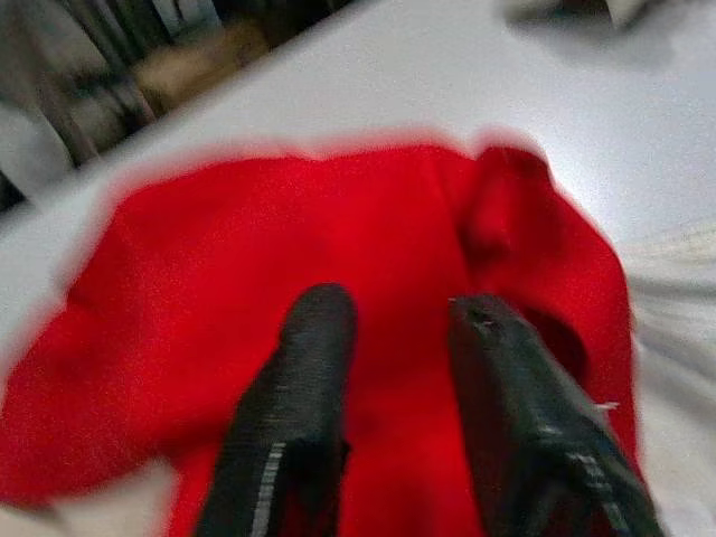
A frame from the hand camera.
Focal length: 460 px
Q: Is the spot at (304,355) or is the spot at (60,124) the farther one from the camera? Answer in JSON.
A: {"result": "spot at (60,124)"}
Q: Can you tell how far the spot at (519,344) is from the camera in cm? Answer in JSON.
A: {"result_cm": 7.1}
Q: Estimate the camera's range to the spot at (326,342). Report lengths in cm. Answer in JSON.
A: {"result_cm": 7.4}
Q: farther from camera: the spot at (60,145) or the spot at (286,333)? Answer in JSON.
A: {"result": "spot at (60,145)"}
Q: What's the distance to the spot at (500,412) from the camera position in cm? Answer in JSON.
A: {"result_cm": 6.4}
